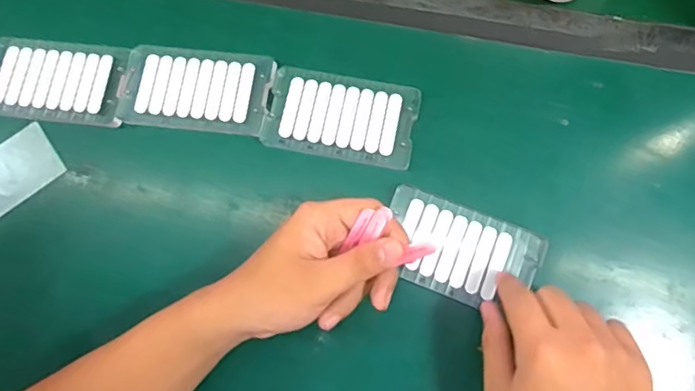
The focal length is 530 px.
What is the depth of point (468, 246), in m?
0.40
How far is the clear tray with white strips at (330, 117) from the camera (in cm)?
43.2
